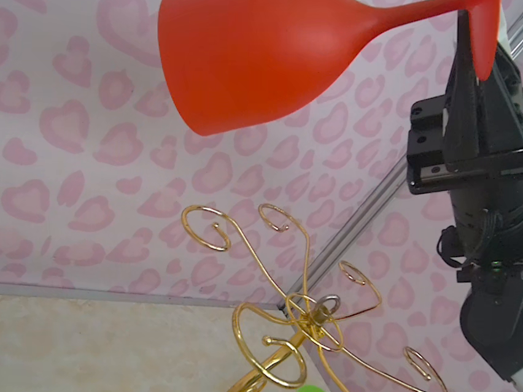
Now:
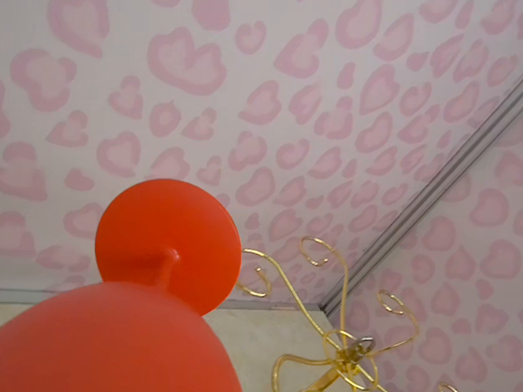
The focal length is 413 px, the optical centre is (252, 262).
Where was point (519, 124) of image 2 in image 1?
hidden
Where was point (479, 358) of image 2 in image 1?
[435, 349]
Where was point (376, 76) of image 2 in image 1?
hidden
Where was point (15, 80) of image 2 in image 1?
out of view
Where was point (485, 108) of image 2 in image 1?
hidden
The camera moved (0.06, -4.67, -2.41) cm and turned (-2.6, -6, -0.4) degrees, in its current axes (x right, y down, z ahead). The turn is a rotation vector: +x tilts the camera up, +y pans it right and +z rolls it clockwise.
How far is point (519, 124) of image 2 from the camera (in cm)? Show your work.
Same point in image 1: hidden, so can't triangulate
Depth: about 77.9 cm
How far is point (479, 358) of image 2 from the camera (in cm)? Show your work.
Same point in image 1: (435, 349)
Lens distortion: small, but non-square pixels can throw off triangulation
Depth: about 80.2 cm
